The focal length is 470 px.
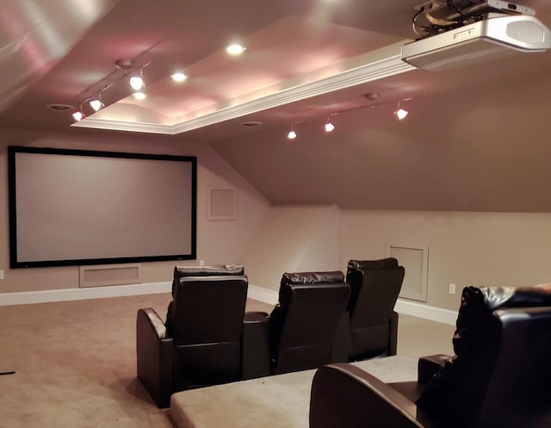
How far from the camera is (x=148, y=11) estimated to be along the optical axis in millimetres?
2551

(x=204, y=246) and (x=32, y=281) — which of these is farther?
(x=204, y=246)

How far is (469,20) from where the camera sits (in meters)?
2.45

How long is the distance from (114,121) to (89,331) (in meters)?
2.95

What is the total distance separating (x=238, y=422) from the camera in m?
2.85

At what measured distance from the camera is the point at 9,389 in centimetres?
365

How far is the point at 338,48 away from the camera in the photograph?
396 cm

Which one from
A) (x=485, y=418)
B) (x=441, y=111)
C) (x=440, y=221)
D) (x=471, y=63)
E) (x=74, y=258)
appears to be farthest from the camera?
(x=74, y=258)

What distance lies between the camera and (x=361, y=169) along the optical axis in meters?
6.13

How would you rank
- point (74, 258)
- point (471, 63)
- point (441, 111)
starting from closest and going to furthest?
point (471, 63)
point (441, 111)
point (74, 258)

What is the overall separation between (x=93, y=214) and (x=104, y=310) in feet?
5.21

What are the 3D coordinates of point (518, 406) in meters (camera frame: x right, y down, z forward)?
(0.88, 0.70, 1.69)

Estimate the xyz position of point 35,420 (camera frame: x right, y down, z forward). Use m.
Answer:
(-1.61, 1.39, 3.14)

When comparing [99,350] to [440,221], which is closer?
[99,350]

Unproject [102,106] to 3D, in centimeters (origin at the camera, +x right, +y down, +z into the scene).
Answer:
(-177, -110, 477)

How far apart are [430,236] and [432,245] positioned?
4.6 inches

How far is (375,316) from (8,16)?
3.34 m

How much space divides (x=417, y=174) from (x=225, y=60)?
103 inches

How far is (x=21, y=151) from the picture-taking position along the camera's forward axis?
660 centimetres

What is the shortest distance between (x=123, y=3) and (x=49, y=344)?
3729 millimetres

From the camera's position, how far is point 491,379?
1574 mm

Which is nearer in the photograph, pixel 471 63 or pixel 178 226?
pixel 471 63

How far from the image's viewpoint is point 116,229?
730 centimetres
